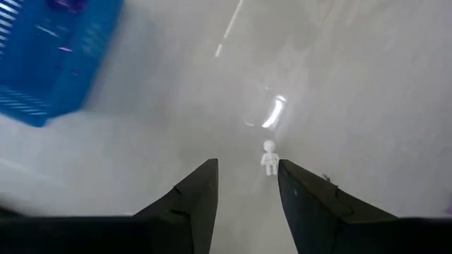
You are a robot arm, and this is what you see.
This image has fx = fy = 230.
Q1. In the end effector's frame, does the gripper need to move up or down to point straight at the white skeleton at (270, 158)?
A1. down

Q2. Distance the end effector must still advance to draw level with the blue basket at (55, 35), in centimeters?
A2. 14.7 centimeters

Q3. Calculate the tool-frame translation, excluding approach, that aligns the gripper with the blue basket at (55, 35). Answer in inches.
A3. left: 7.2 inches, up: 2.6 inches

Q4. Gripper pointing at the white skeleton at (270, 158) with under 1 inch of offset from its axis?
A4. no

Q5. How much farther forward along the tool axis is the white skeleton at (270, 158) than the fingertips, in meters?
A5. 0.115 meters

